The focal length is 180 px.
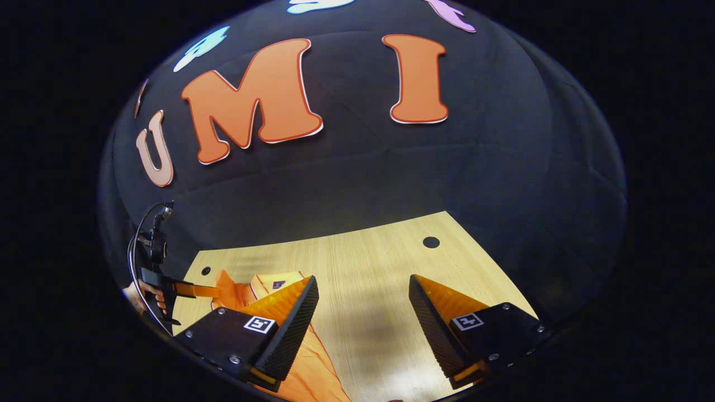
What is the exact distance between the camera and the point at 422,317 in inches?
3.76

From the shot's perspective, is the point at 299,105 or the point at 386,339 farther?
the point at 299,105

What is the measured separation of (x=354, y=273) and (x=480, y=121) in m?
0.61

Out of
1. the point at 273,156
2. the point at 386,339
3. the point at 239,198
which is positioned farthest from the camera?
the point at 239,198

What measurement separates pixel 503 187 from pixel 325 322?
2.269 feet

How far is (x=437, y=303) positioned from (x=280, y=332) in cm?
9.6

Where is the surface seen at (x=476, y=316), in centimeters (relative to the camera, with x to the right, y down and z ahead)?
(6.2, 6.6, 6.0)

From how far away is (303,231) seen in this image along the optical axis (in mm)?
580

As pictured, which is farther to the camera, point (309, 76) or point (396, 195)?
point (396, 195)

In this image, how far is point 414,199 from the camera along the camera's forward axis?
55.1 cm

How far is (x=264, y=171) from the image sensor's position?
0.41m

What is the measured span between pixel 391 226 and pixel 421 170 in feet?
0.79

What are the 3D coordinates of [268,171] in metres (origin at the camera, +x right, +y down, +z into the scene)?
(-0.232, -0.101, 0.411)

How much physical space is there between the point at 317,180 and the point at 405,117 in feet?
0.93

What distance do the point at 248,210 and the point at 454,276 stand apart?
0.62 metres

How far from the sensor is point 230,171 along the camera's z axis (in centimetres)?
38.6

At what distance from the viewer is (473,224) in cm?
58.1

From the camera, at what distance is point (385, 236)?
562 mm

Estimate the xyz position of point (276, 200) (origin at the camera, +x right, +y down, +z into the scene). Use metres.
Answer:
(-0.237, -0.018, 0.476)

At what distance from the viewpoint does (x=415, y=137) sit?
1.322ft

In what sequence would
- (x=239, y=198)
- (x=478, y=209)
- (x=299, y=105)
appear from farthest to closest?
(x=478, y=209)
(x=239, y=198)
(x=299, y=105)

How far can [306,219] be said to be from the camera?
0.54 meters
